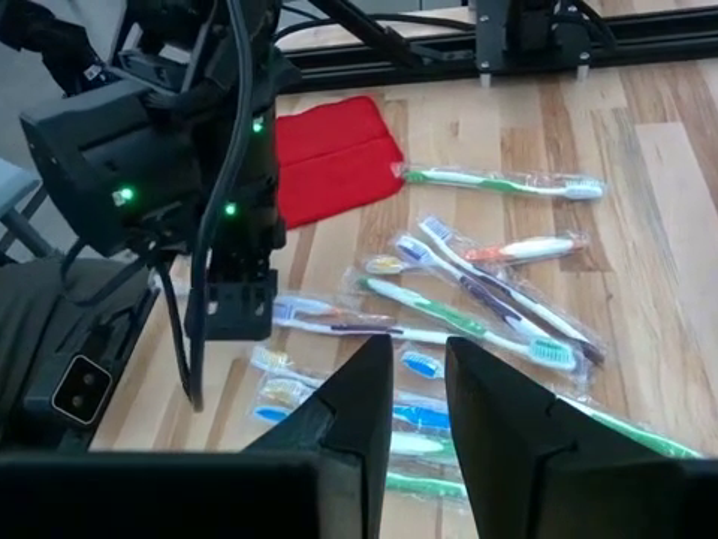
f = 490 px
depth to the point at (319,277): 44 centimetres
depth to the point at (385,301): 41 centimetres
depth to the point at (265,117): 29 centimetres
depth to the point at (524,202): 45 centimetres
